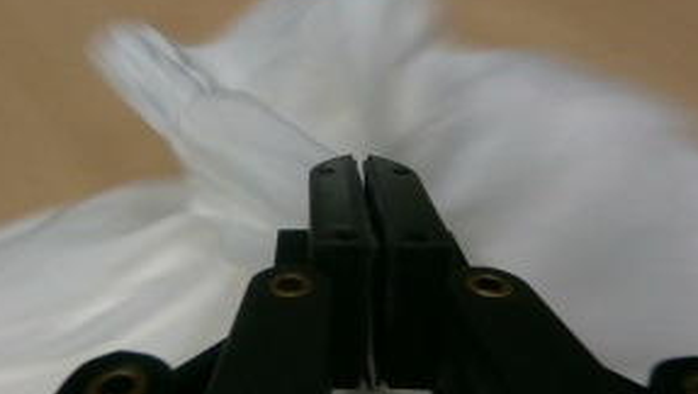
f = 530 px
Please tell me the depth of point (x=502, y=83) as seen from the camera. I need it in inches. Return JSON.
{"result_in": 8.5}

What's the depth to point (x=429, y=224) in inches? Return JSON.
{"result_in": 3.2}

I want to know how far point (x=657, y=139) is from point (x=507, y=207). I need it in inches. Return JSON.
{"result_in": 2.6}

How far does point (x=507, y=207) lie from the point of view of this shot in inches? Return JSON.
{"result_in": 7.4}

